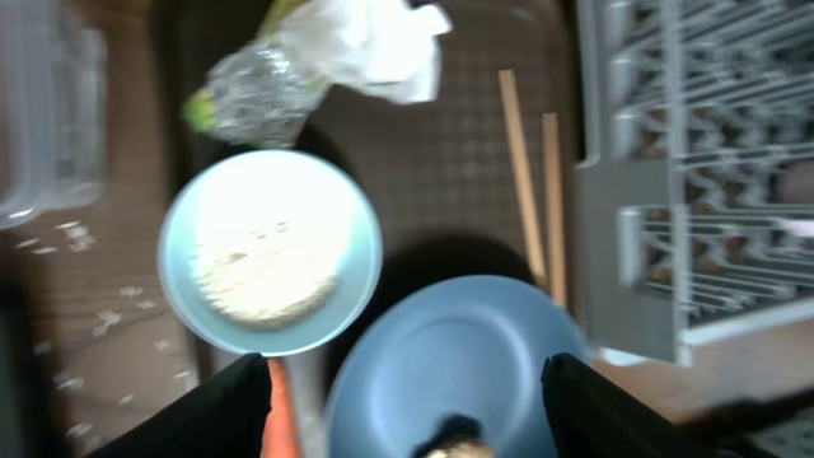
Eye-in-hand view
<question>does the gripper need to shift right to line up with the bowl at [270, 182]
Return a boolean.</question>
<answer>False</answer>
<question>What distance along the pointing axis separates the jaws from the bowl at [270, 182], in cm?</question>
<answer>Roughly 16.7 cm.</answer>
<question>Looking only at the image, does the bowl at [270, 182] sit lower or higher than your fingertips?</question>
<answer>Higher.</answer>
